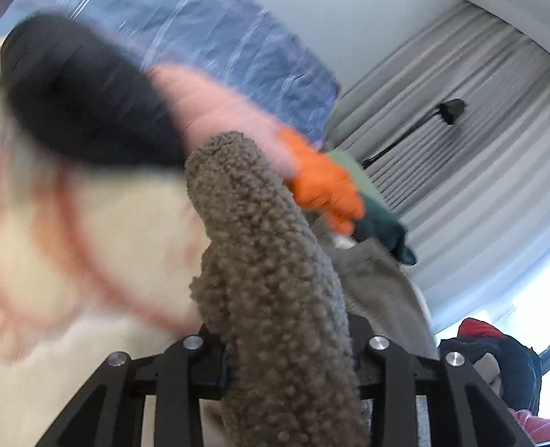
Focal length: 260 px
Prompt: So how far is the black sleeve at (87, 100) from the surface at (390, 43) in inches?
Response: approximately 74.3 inches

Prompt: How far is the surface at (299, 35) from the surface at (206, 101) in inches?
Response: approximately 45.0 inches

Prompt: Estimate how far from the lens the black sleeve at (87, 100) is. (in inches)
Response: approximately 6.0 inches

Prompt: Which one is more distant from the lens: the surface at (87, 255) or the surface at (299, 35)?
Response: the surface at (299, 35)

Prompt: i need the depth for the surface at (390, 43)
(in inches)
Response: approximately 52.7 inches

